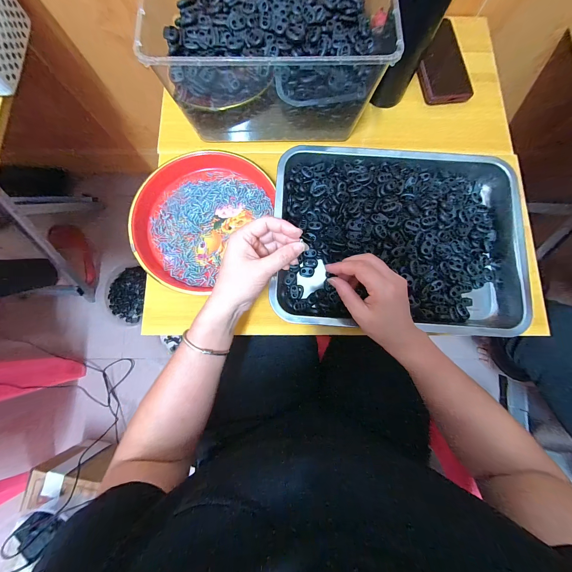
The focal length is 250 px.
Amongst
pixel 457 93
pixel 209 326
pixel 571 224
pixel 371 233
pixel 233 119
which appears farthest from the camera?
pixel 571 224

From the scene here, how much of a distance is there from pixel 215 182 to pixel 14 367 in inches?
32.86

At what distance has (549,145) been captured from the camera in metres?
0.72

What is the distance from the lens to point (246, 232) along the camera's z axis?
0.26 meters

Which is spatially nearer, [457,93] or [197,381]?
[197,381]

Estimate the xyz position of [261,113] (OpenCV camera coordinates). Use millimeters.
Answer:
(-37, -255, 366)

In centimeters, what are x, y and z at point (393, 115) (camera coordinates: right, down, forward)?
(19.7, -31.3, 45.2)

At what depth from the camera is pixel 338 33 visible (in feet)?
1.10

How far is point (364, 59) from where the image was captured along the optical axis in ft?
0.94

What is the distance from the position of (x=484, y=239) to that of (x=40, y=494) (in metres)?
1.15

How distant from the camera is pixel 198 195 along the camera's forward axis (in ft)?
1.29

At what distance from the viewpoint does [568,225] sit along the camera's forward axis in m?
0.69

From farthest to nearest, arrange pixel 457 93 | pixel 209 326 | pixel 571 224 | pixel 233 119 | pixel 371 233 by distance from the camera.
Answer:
pixel 571 224 → pixel 457 93 → pixel 233 119 → pixel 371 233 → pixel 209 326

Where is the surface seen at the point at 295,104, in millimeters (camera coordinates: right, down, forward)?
(13, -255, 347)

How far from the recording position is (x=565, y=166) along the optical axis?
668 millimetres

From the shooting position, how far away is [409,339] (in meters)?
0.29

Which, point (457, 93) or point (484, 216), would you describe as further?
point (457, 93)

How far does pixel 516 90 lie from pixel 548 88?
0.507 ft

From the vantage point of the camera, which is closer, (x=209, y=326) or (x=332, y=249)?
(x=209, y=326)

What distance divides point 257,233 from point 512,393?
3.505 feet

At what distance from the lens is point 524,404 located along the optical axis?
0.80m

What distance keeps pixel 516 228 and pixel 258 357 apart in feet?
1.44

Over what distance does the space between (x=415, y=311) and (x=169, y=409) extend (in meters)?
0.33
